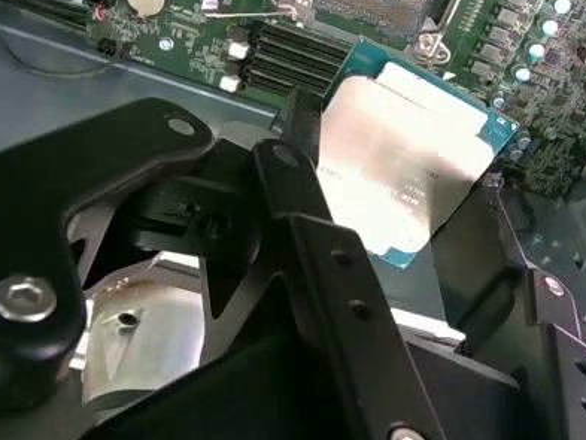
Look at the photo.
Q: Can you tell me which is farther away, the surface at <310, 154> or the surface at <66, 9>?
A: The surface at <66, 9> is farther.
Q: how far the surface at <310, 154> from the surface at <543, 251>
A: The distance is about 0.236 meters.
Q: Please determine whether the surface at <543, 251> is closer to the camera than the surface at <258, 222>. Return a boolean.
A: false
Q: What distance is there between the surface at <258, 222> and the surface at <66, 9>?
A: About 0.294 meters apart.
